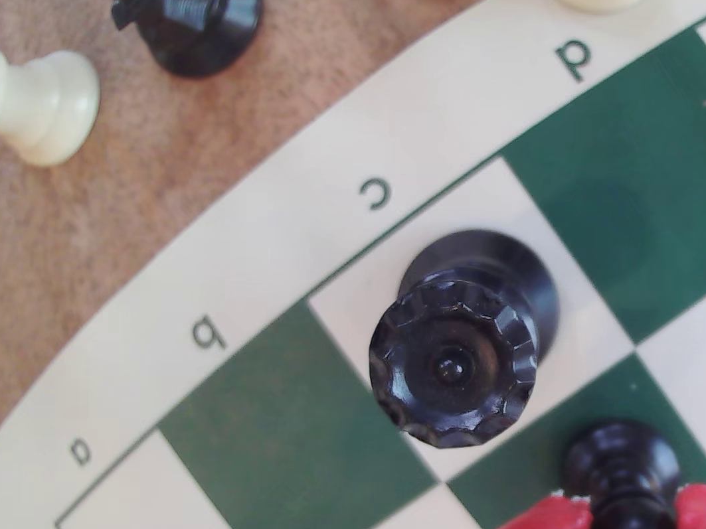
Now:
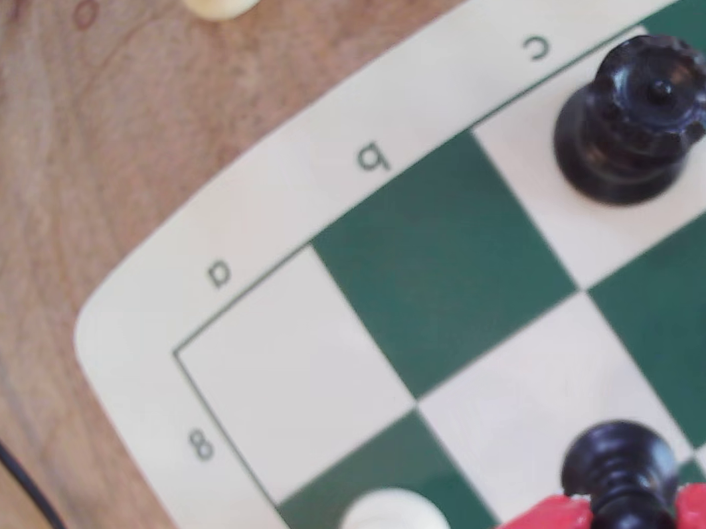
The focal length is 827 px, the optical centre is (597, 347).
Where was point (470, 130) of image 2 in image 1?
[306, 300]
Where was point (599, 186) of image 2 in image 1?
hidden
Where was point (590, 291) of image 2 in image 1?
[450, 484]
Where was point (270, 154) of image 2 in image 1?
[108, 327]
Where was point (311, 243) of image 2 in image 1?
[158, 427]
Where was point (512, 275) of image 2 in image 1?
[365, 466]
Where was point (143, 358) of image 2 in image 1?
[31, 525]
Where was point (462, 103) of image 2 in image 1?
[296, 268]
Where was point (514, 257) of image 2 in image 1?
[365, 447]
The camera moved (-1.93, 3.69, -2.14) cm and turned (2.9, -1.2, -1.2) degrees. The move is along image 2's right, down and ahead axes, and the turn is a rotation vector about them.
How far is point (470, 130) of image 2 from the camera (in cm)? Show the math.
Same point in image 1: (306, 300)
Lens distortion: too large to triangulate
Depth ≈ 14.1 cm
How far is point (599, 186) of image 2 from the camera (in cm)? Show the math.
Same point in image 1: hidden, so can't triangulate
Depth ≈ 13.9 cm
